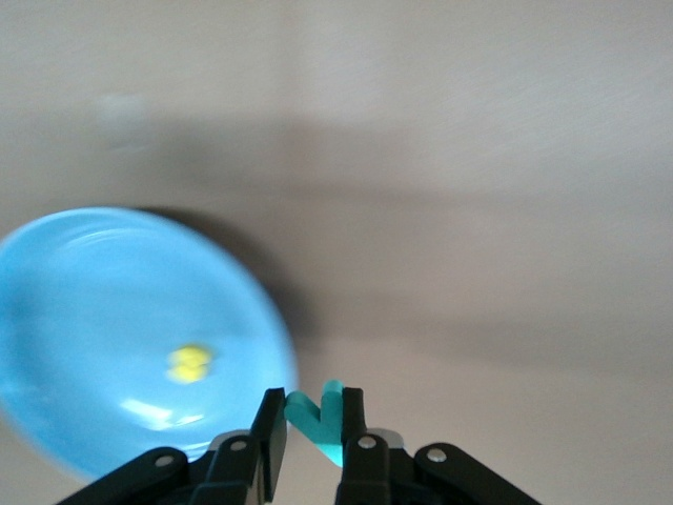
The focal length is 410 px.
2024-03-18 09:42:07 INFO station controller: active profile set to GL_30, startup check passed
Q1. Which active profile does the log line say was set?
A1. The active profile was set to GL_30.

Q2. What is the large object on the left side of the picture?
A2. A blue plate or shallow bowl

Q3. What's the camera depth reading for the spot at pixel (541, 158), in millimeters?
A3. roughly 207 mm

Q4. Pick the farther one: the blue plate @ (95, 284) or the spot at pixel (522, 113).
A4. the blue plate @ (95, 284)

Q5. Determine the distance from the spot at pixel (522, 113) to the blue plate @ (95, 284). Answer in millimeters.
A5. roughly 260 mm

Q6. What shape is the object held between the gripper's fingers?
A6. A heart

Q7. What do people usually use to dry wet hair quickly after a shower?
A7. A hair dryer

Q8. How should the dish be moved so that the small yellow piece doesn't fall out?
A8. Keep it level and move it slowly and smoothly.

